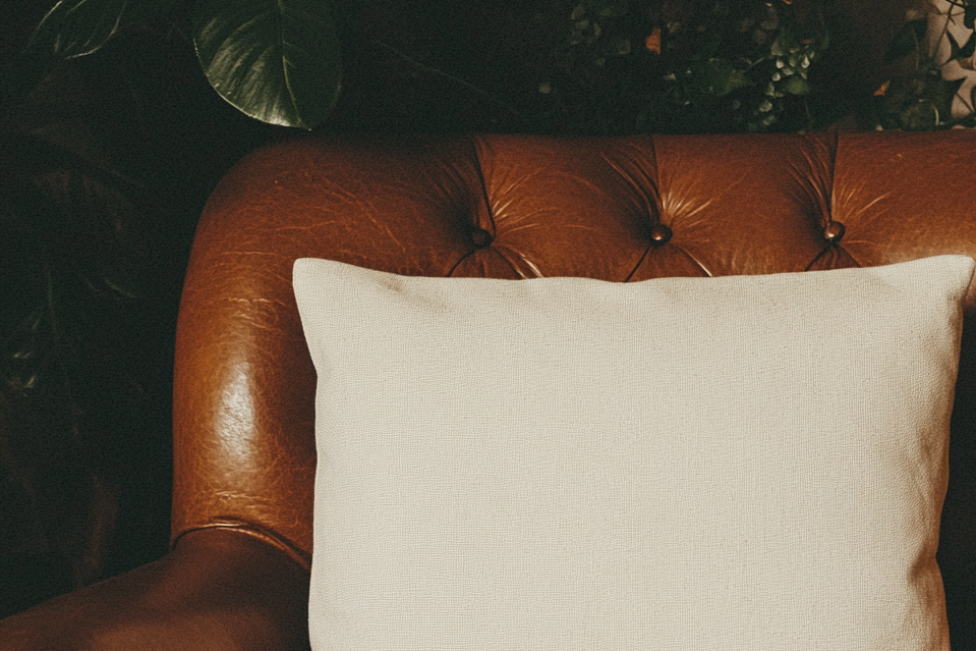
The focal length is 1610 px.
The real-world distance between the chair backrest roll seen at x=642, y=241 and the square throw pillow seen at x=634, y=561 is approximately 34.1 cm.
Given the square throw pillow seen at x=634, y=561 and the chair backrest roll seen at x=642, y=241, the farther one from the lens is the chair backrest roll.
